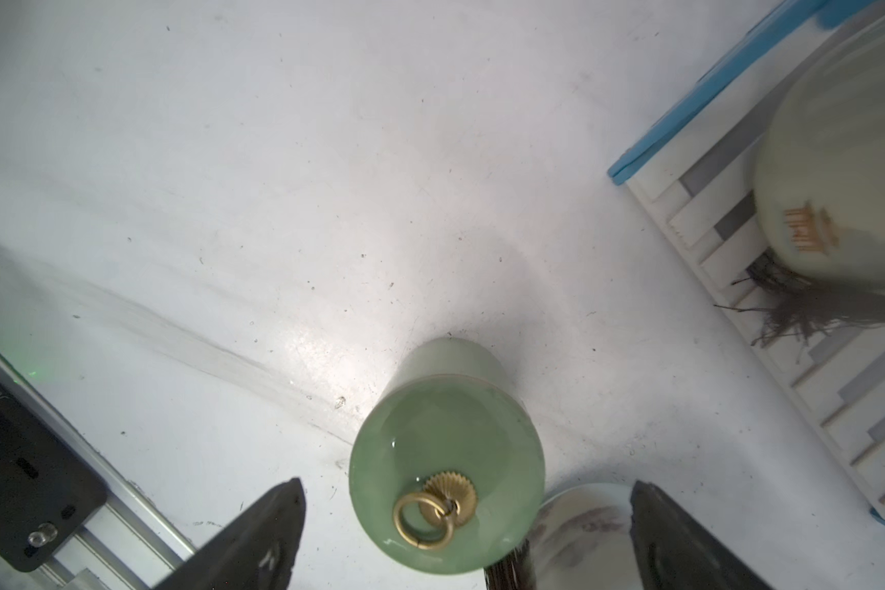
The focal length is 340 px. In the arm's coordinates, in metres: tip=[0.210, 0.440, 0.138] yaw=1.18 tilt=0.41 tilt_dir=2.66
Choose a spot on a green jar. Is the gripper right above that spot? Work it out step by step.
Green jar: at (447, 423)
Going straight down, the gripper lands at: (466, 452)
Gap right in the picture ~ -0.007 m
Gap up in the picture ~ 0.010 m
Picture right, in the arm's axes = (cos(yaw), sin(yaw)) = (cos(1.18), sin(1.18)) = (0.381, 0.925)
Picture up, in the arm's axes = (-sin(yaw), cos(yaw)) = (-0.925, 0.381)
Move = gap right * picture right + gap up * picture up = -0.007 * (0.381, 0.925) + 0.010 * (-0.925, 0.381) = (-0.012, -0.003) m
Target = tip + move = (0.210, 0.440) + (-0.012, -0.003) = (0.198, 0.437) m
Distance to move = sqrt((-0.012)**2 + (-0.003)**2) = 0.012 m
Lined up (within 0.02 m)? 0.012 < 0.02, so yes
